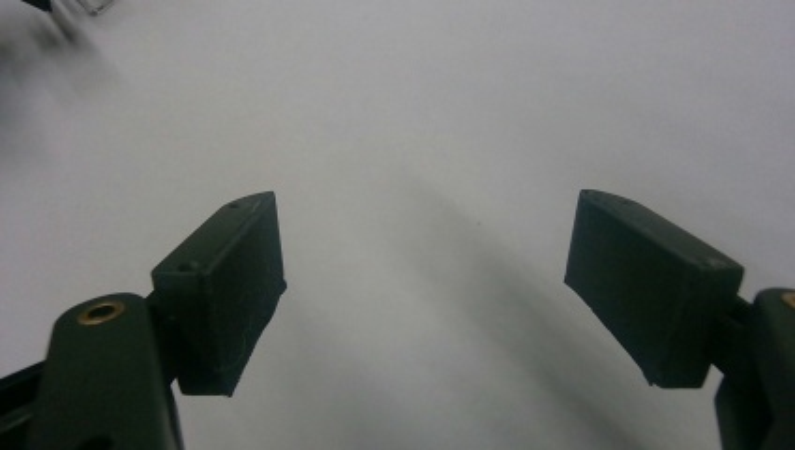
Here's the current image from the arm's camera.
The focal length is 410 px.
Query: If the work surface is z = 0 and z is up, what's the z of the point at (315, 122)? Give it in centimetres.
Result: 0.0
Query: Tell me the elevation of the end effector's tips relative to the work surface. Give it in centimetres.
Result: 3.5
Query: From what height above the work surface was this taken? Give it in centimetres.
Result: 13.9
